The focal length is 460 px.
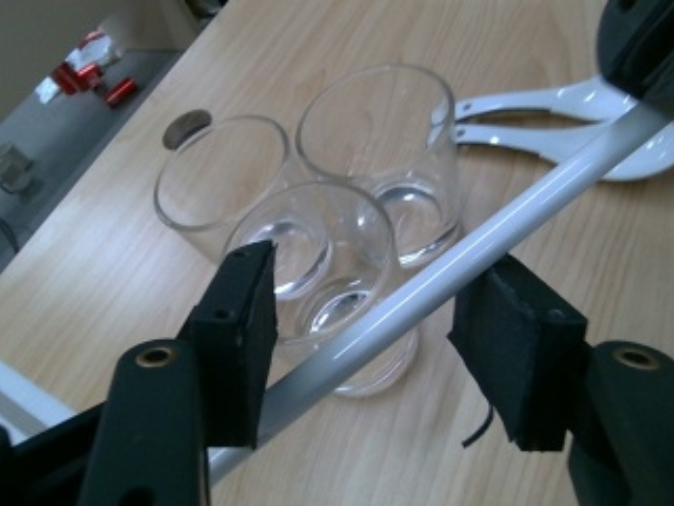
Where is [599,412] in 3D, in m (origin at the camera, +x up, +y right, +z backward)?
(-0.022, 0.036, -0.063)

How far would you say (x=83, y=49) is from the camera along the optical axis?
7.070ft

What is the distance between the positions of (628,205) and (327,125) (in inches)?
6.30

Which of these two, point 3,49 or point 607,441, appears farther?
point 3,49

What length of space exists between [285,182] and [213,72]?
288 mm

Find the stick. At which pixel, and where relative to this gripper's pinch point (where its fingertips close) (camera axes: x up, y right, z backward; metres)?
(428,285), offset (0.002, 0.009, 0.034)

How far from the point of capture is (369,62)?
0.370 meters

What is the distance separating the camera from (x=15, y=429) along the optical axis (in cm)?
28.0

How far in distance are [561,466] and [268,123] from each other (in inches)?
7.91

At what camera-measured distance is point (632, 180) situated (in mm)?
244

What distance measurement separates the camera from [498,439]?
0.650 feet

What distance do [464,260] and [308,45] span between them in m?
0.385

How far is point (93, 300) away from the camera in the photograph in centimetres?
32.1

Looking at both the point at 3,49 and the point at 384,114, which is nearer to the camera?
the point at 384,114

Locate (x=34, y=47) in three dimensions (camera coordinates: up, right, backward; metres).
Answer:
(0.617, -0.908, -1.339)

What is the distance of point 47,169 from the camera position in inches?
69.60

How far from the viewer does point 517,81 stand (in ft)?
1.012
